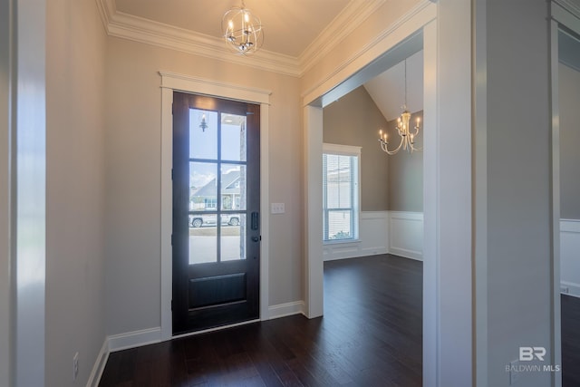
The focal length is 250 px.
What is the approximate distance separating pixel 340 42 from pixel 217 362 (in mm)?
2984

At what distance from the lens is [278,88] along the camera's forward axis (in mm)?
2934

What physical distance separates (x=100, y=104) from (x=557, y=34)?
10.9 feet

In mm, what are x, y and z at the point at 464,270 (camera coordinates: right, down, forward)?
(884, 390, 1277)

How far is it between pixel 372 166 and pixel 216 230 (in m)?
4.50

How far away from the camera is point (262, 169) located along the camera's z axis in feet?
9.14

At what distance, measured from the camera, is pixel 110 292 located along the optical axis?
85.9 inches

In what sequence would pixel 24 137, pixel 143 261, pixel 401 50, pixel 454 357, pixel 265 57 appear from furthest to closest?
pixel 265 57
pixel 143 261
pixel 401 50
pixel 454 357
pixel 24 137

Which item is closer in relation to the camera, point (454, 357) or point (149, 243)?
point (454, 357)

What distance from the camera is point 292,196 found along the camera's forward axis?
9.77 feet

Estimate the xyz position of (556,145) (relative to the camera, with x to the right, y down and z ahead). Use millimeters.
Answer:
(1696, -305, 1602)

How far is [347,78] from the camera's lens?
225 cm

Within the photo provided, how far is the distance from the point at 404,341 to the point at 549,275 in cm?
129

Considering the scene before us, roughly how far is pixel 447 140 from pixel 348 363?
5.97ft

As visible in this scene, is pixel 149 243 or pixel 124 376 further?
pixel 149 243

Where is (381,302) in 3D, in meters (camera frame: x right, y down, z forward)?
(1.19, 1.40, 3.25)

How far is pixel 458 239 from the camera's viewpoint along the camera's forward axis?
1306mm

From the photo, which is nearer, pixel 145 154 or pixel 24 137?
pixel 24 137

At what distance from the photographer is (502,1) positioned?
1408 millimetres

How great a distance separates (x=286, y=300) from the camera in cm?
291

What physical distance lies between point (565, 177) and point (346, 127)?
11.8 feet

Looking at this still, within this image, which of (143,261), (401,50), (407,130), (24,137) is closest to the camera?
(24,137)

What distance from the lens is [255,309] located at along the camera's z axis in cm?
274
